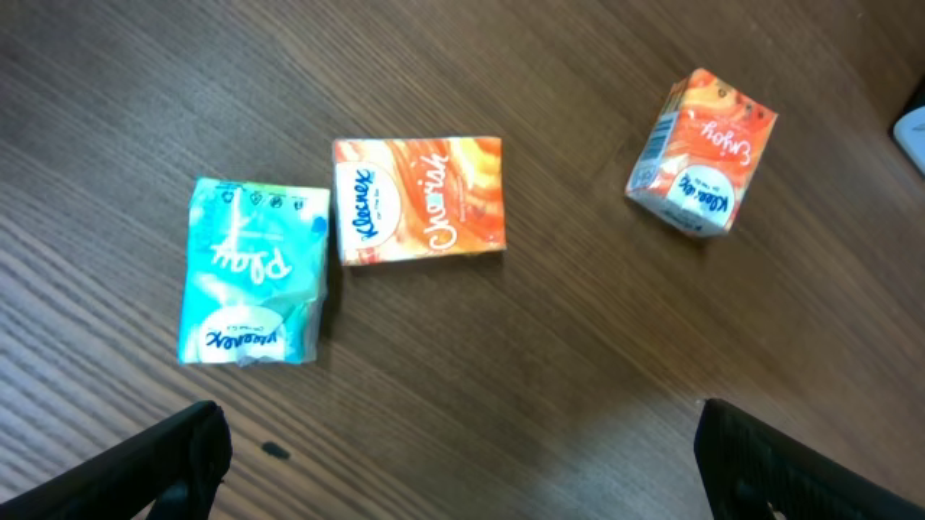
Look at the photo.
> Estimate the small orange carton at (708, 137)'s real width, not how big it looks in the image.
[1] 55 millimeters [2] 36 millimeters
1
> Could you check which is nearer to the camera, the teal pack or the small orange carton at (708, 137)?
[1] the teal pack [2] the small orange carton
1
